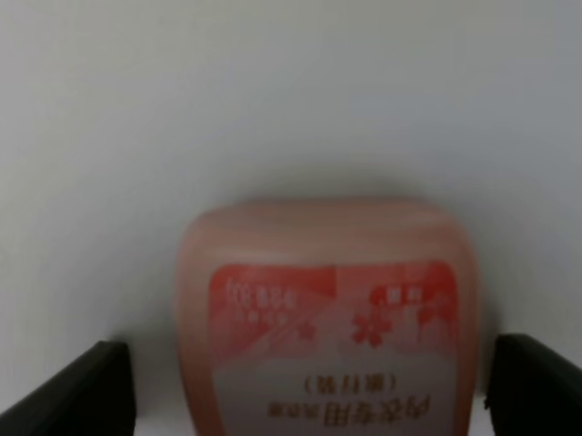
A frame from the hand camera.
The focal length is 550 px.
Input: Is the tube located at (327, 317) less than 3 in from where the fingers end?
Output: Yes.
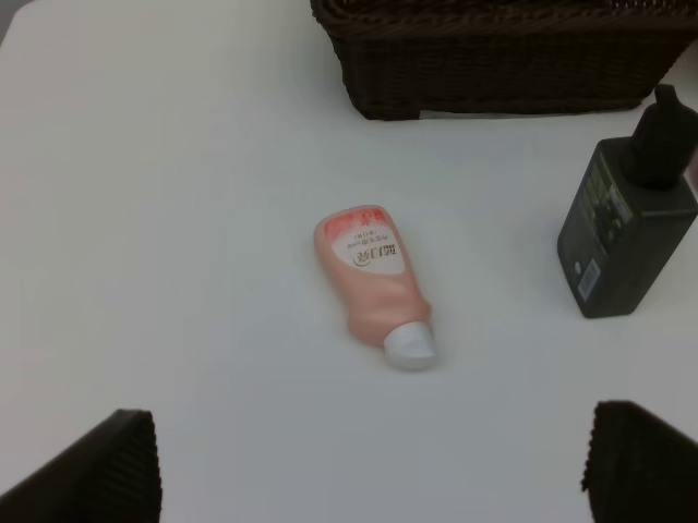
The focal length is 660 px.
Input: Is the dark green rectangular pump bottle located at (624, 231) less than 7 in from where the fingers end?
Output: No.
